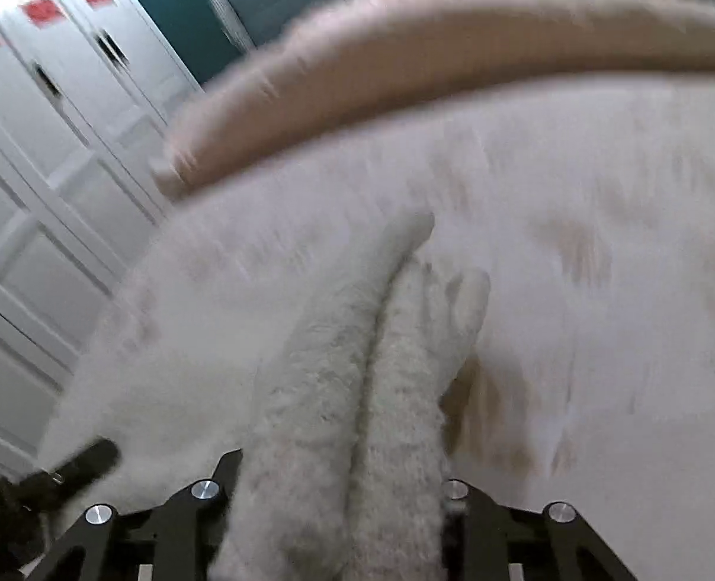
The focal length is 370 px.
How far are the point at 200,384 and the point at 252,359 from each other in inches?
2.24

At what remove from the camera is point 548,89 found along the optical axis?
453mm

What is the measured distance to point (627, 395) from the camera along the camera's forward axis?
0.494 ft

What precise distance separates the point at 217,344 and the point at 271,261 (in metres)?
0.113

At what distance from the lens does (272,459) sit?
0.076 m

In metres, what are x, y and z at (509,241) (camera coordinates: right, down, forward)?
(0.120, -0.040, 0.268)

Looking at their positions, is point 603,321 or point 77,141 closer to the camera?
point 603,321

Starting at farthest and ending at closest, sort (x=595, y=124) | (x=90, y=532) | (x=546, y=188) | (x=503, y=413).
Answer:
1. (x=595, y=124)
2. (x=546, y=188)
3. (x=503, y=413)
4. (x=90, y=532)

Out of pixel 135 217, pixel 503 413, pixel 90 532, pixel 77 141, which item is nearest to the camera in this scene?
pixel 90 532

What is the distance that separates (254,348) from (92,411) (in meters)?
0.256

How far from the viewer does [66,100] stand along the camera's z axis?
0.922m

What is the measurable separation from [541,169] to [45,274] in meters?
1.291

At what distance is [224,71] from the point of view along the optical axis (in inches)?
62.18

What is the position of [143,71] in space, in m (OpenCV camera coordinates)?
(-1.007, -1.114, 1.314)

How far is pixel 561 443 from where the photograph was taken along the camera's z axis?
0.501 feet

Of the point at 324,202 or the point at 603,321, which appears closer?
the point at 603,321

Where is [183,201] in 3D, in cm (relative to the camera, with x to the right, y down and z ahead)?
(-38.4, -20.8, 73.3)

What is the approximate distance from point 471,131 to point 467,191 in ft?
0.487

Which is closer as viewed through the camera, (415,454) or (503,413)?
(415,454)

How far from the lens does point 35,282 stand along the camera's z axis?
0.809m

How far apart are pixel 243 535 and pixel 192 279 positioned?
0.432 m

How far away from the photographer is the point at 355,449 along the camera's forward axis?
0.084 meters

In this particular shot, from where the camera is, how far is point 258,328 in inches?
12.41
